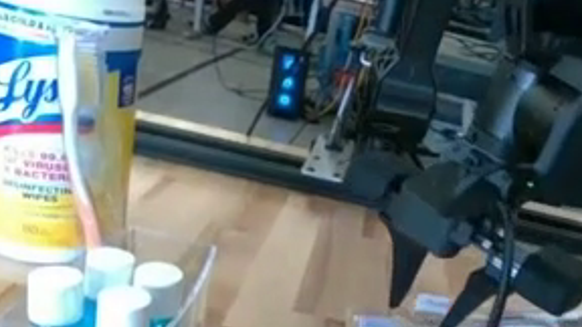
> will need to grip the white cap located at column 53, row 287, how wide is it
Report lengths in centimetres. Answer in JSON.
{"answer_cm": 2.3}
